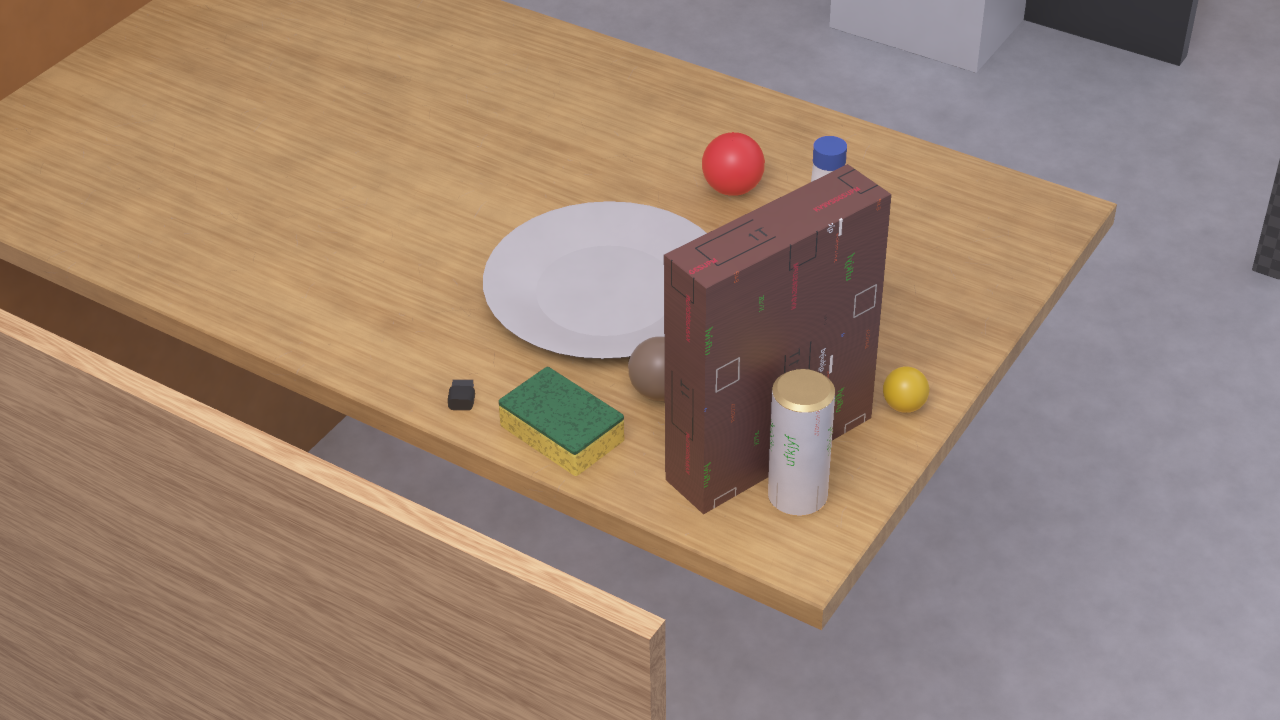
Prompt: How far away does the plate at (586, 277) sit from the point where this was shot?
A: 3.3 ft
B: 1.7 ft
C: 0.9 ft
D: 6.4 ft
Response: D

Prompt: Report the depth value at the sponge at (561, 420).
A: 8.7 ft
B: 5.8 ft
C: 13.1 ft
Response: B

Prompt: the depth at point (446, 553)?
A: 2.2 ft
B: 4.5 ft
C: 8.9 ft
D: 1.1 ft
Response: B

Prompt: What depth does the camera see point (569, 229) at?
A: 1.3 ft
B: 6.6 ft
C: 3.8 ft
D: 2.2 ft
Response: B

Prompt: How far is the plug at (461, 395) from me, looking through this camera?
A: 3.9 ft
B: 6.0 ft
Response: B

Prompt: i need the depth for the ball at (906, 389)
A: 3.7 ft
B: 5.9 ft
Response: B

Prompt: Determine whether point (805, 515) is located at a distance greater than 2.9 ft from the camera.
A: Yes
B: No
Response: A

Prompt: Estimate depth: point (428, 403).
A: 3.9 ft
B: 6.0 ft
Response: B

